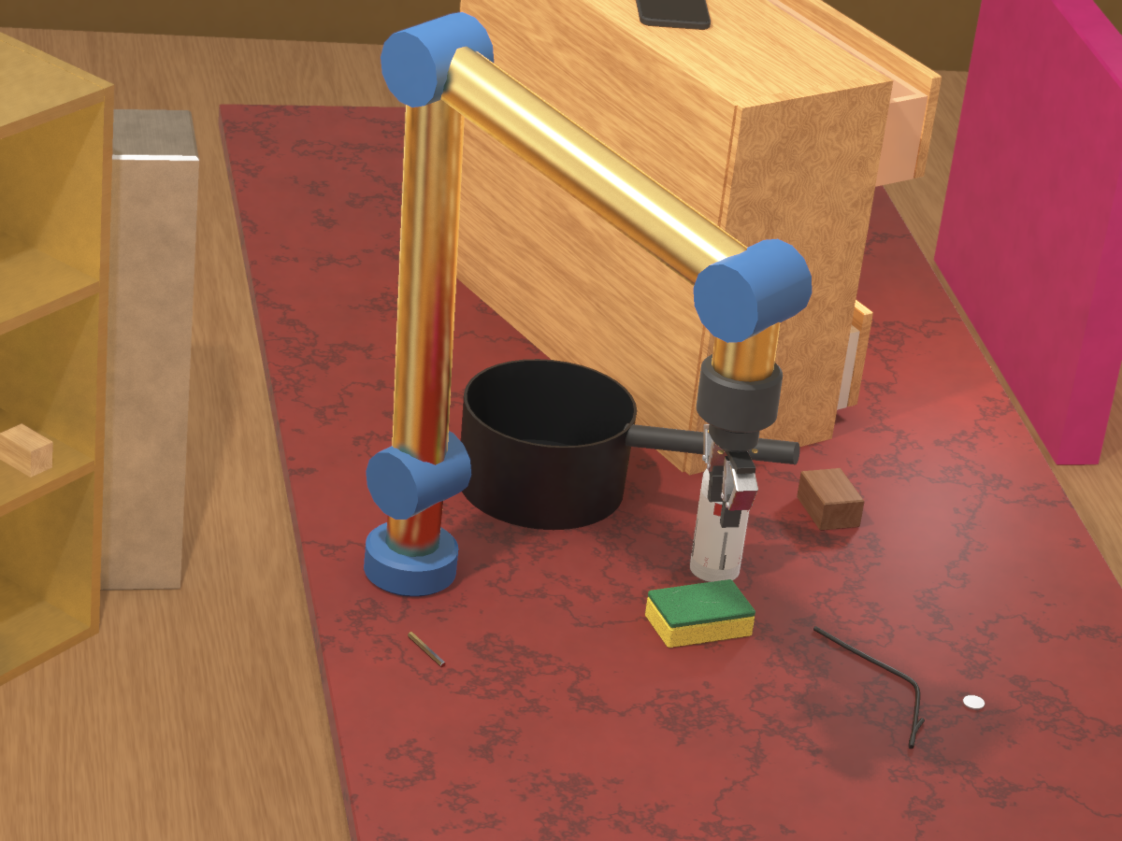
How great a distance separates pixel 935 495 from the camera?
3024 millimetres

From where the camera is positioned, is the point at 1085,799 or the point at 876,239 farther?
the point at 876,239

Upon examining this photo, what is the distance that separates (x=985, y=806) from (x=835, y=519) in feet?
1.442

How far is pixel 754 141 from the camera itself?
2.834 m

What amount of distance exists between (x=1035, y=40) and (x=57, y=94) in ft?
5.707

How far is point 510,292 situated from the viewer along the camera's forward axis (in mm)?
3231

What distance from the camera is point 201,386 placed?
175.56 inches

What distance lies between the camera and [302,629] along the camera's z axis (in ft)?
12.940

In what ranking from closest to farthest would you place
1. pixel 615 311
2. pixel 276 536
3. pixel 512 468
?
pixel 512 468 < pixel 615 311 < pixel 276 536

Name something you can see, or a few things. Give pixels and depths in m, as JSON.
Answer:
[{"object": "pot", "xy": [562, 419], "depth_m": 3.018}, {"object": "sponge", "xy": [699, 613], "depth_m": 2.746}]

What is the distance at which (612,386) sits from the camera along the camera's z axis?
296.9 cm

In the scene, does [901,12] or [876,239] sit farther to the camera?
[901,12]

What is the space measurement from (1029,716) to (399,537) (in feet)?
1.959

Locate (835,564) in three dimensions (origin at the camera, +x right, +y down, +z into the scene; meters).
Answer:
(0.265, 0.140, 2.894)

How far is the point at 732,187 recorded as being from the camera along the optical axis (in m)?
2.848

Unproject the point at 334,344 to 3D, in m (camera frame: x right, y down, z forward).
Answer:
(-0.240, -0.081, 3.167)

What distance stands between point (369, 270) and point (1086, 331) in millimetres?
1458

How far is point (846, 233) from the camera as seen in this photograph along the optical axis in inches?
116.72
